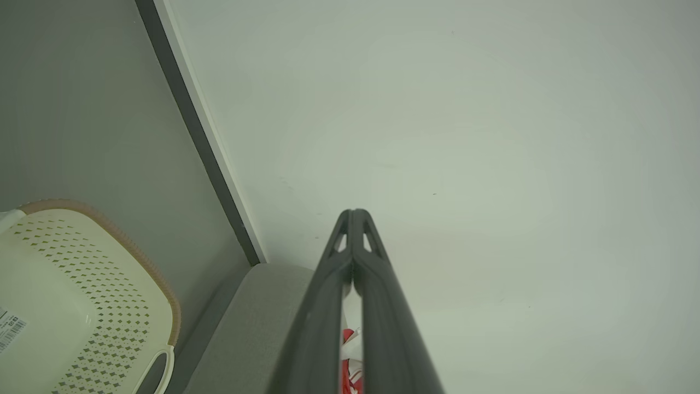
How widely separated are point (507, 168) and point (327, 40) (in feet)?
1.581

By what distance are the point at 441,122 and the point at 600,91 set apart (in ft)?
1.023

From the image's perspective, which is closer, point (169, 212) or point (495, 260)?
point (169, 212)

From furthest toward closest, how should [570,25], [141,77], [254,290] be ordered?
[254,290] → [141,77] → [570,25]

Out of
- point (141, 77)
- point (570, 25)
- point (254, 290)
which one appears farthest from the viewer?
point (254, 290)

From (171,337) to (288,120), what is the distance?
1.520 ft

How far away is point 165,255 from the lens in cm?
58.1

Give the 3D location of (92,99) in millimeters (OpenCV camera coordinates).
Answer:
(-453, -191, 435)

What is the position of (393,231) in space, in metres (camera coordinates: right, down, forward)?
(0.116, 0.062, 0.741)

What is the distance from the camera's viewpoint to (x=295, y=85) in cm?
54.8

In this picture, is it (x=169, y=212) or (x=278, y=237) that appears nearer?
(x=169, y=212)

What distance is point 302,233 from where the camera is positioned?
0.762m

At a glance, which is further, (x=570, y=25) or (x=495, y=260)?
(x=495, y=260)

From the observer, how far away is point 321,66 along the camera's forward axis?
527mm

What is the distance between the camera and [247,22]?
48.8cm

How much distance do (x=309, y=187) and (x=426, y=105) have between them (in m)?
0.334

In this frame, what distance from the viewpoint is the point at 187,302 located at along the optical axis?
628mm

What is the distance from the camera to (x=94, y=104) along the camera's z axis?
439 millimetres

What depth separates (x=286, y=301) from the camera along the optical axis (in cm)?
63.8

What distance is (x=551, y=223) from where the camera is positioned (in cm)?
61.1

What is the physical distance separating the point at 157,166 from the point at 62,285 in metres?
0.291

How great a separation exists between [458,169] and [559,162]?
0.215 metres

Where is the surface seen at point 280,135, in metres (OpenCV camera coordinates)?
(-0.165, -0.170, 0.608)
